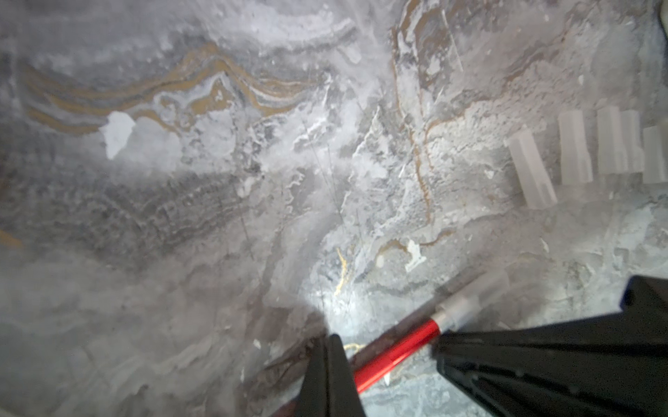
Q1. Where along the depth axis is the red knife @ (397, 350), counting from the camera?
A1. 108 mm

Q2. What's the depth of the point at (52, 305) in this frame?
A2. 66 mm

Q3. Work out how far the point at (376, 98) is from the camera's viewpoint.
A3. 96 mm

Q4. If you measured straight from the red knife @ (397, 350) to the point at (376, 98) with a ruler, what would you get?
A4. 105 mm

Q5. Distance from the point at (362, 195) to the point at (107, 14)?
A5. 94 mm

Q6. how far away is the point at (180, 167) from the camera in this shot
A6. 74 mm

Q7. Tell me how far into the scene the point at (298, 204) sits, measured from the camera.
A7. 89 mm

